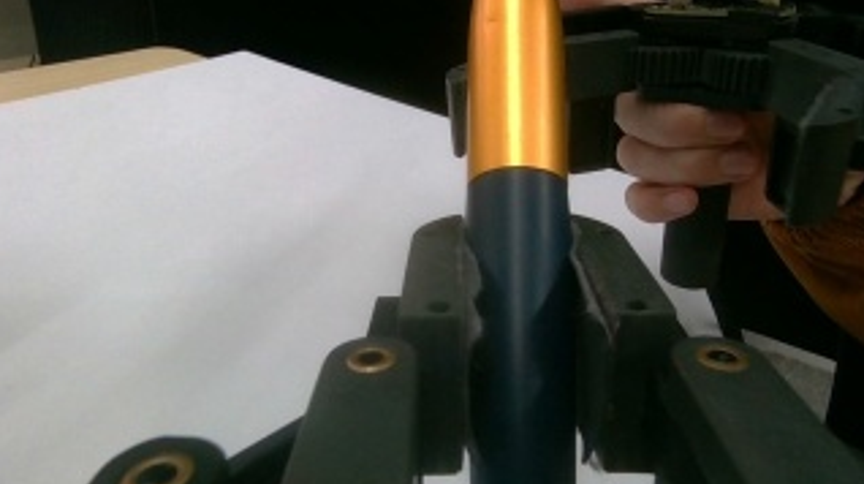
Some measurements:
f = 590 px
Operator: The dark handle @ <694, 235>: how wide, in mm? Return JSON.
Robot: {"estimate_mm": 24}
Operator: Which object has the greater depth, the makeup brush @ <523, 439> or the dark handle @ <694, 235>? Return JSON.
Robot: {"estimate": "dark handle"}
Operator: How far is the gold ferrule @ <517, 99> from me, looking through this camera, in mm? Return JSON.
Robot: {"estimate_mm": 87}
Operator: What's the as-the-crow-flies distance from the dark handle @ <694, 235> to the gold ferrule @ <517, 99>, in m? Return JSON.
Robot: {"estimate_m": 0.178}
